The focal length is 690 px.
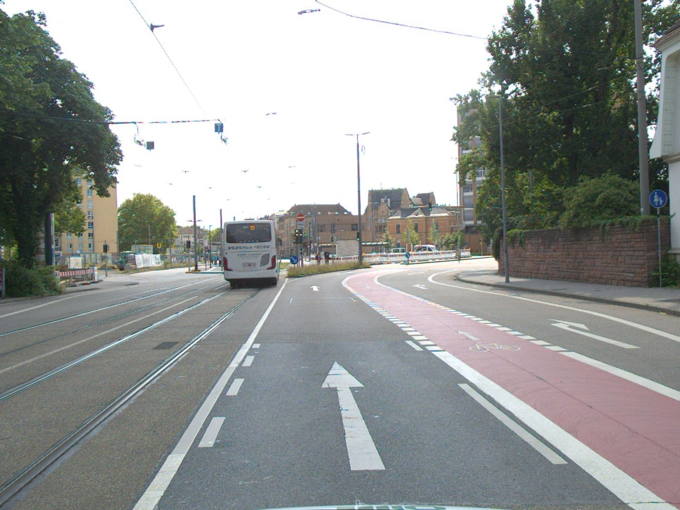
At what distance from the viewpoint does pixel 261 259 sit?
3340cm

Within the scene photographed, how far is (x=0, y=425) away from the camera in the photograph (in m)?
6.62

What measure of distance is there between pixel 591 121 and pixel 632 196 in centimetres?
848

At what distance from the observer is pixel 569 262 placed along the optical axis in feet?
101

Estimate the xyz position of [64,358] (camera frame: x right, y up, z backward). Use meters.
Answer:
(-4.40, -1.57, -11.07)

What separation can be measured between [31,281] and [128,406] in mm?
27777

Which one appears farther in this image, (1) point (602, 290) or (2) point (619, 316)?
(1) point (602, 290)

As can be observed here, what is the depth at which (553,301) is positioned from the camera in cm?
2028

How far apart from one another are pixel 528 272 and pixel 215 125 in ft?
65.4

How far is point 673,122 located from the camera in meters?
23.3

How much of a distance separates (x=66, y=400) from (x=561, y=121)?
1328 inches

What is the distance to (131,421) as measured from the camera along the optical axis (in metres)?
6.55

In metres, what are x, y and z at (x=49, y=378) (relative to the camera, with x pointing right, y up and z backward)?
(-3.87, -1.57, -9.26)

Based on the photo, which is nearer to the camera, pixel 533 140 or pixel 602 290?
pixel 602 290

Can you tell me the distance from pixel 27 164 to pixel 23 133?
2.99 metres

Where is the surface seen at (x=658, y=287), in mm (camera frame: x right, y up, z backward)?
(10438, -1003, -22233)

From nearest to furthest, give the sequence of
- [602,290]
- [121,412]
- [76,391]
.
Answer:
[121,412], [76,391], [602,290]

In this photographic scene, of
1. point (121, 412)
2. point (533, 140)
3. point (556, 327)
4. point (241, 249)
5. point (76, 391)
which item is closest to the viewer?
point (121, 412)

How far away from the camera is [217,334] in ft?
45.0

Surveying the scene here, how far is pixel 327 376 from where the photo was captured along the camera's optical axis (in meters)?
8.72

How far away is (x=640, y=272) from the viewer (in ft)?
80.1

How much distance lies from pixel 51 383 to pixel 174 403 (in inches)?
98.4

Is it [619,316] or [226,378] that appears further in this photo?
[619,316]
